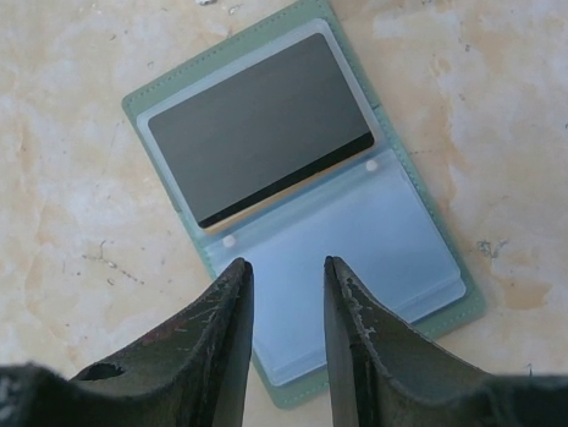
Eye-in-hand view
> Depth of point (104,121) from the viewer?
Point (104,121) lies at roughly 250 millimeters from the camera.
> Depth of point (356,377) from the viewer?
Point (356,377) lies at roughly 79 millimeters from the camera.
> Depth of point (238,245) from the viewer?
Point (238,245) lies at roughly 234 millimeters from the camera.
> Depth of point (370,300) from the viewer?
Point (370,300) lies at roughly 110 millimeters from the camera.
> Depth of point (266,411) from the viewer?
Point (266,411) lies at roughly 244 millimeters from the camera.
